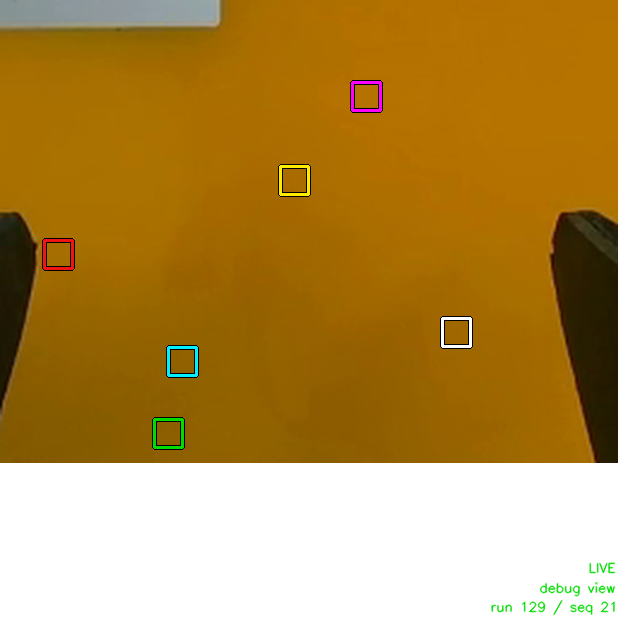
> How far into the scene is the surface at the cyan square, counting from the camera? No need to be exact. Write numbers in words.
twenty-four centimetres
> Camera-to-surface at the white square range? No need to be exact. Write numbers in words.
twenty-three centimetres
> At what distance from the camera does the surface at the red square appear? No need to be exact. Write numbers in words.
twenty-four centimetres
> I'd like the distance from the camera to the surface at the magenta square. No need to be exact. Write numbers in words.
twenty-three centimetres
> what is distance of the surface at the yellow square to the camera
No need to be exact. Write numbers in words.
twenty-three centimetres
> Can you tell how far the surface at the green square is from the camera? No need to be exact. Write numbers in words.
twenty-four centimetres
